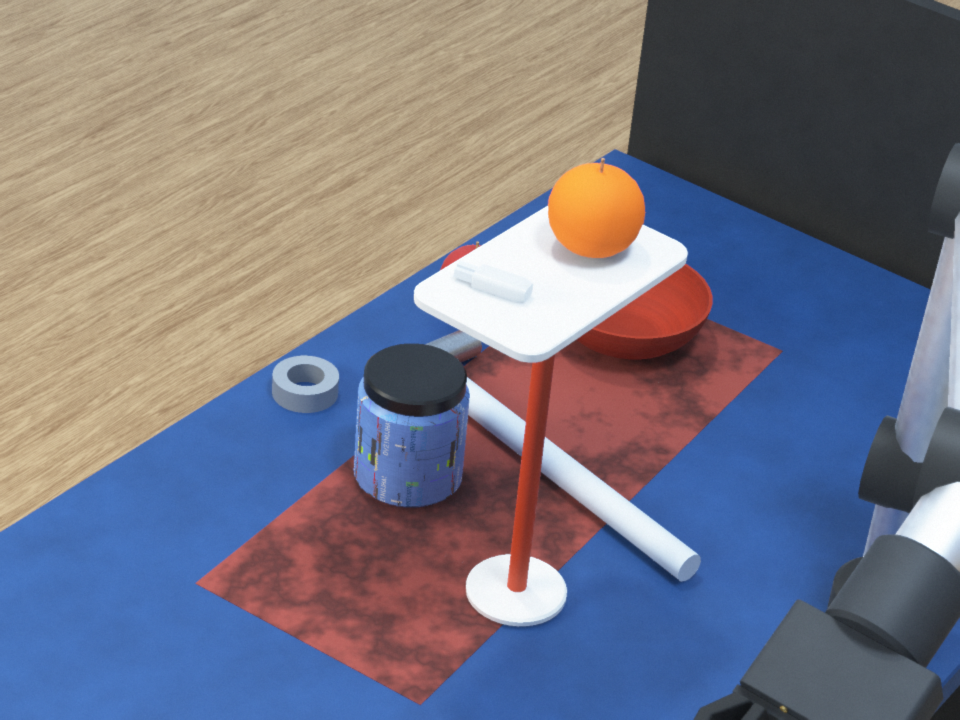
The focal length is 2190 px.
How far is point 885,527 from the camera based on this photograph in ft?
5.277

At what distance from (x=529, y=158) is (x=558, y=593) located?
2314 mm

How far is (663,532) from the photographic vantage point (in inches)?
67.32

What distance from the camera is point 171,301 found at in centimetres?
346.6

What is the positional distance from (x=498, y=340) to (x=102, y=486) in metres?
0.456

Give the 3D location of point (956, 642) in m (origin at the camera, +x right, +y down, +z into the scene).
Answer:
(0.364, 0.216, 1.672)

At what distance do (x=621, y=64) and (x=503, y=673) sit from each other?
9.074 ft

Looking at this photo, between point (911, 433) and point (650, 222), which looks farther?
point (650, 222)

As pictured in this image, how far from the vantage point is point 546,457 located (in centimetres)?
178.1

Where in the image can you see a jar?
[411, 425]

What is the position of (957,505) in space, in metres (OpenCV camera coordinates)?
(0.277, 0.084, 1.269)

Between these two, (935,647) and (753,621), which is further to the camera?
(753,621)

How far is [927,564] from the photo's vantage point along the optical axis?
1247mm

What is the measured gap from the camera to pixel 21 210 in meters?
3.647

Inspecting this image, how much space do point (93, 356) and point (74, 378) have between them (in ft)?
0.204

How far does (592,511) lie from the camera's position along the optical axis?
1.751 m

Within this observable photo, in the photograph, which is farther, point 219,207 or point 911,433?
point 219,207

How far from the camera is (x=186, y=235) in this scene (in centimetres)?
362.5
